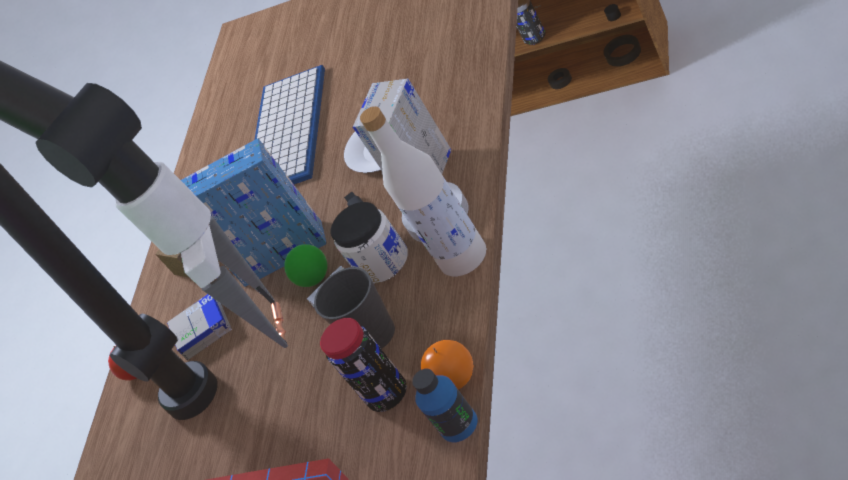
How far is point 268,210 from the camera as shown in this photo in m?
1.834

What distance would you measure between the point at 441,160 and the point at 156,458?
0.635 m

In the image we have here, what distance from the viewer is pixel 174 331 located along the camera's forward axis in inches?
74.11

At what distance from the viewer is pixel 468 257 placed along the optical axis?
5.585 feet

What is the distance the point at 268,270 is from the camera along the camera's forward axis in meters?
1.912

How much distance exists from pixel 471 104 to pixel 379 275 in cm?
37.5

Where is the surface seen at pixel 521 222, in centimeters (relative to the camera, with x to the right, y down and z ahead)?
(24.2, -4.3, 293.3)

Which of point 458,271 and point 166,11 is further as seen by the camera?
point 166,11

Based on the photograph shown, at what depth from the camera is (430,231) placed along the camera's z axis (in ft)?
5.432

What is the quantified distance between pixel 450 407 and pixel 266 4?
9.830 feet

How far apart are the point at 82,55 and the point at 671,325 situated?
9.631 feet

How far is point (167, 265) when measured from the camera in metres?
2.007

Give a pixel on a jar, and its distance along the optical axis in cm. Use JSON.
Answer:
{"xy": [369, 241], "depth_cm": 172.8}

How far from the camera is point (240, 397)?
1.761 m

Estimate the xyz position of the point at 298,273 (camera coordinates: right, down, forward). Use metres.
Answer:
(-0.192, 0.051, 1.808)

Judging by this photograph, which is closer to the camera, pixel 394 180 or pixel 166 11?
pixel 394 180

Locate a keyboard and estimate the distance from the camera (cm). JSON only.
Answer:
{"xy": [292, 121], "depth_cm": 214.5}

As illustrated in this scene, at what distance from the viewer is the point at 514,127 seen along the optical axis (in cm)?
318.1

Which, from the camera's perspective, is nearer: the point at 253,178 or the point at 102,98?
the point at 102,98
